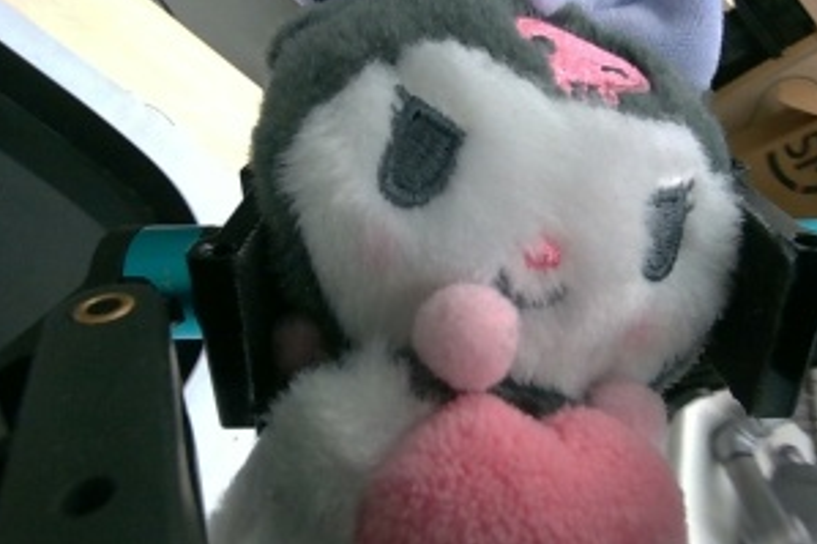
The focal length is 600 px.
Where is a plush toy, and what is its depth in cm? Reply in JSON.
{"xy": [493, 184], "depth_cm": 7.1}
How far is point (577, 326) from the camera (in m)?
0.073
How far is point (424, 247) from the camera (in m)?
0.071
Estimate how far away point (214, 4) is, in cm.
116.8
